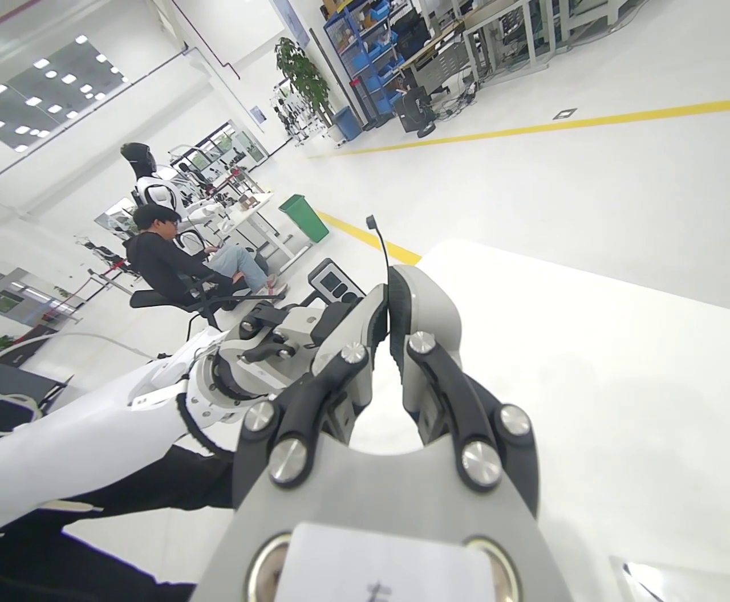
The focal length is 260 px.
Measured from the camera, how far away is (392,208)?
2396 millimetres

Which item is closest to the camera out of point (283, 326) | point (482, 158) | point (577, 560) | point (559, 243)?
point (283, 326)

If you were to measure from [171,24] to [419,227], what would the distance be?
242.03 inches

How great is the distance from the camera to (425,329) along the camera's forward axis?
0.094 meters

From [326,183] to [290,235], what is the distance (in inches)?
54.50

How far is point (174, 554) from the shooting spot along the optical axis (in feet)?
4.060

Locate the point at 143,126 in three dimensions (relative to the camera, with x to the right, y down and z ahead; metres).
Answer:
(-4.354, -2.776, 4.543)

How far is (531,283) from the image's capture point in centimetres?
41.3

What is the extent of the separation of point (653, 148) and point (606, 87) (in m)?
0.973

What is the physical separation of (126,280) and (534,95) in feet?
21.940

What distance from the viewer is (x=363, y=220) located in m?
2.509

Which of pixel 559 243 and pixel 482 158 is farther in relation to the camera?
pixel 482 158

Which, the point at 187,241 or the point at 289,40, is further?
the point at 289,40

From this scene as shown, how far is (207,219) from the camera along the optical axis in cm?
224.3

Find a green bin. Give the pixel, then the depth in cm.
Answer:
[303, 216], 254.3 cm

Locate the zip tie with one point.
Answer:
(381, 243)

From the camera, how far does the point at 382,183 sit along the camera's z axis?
2904mm

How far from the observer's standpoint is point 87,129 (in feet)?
13.771

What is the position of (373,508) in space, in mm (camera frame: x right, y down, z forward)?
(-3, 46, 52)
